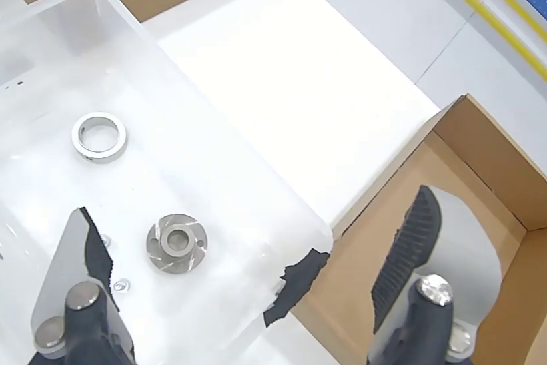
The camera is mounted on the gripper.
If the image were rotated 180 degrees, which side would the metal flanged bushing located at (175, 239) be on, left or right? right
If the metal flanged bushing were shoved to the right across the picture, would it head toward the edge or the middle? the middle
